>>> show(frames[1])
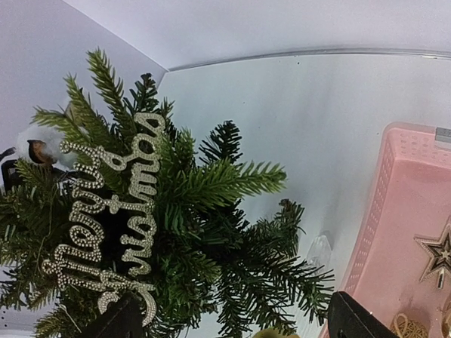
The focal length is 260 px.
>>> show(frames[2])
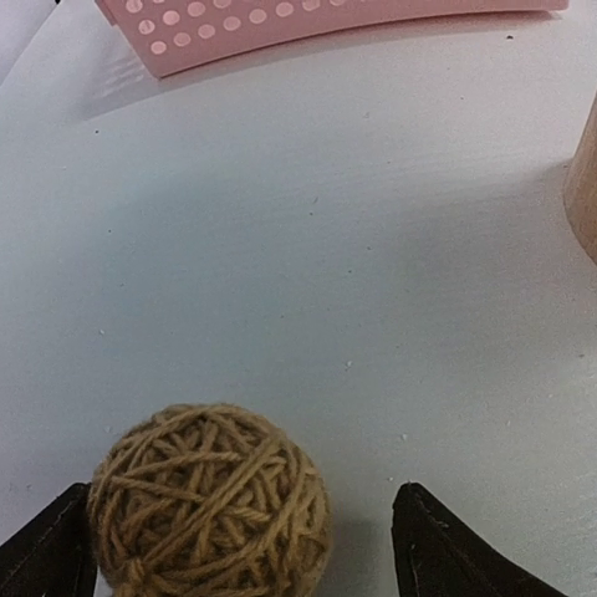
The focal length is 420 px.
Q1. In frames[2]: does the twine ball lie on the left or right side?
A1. left

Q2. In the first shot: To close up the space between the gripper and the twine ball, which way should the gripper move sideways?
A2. right

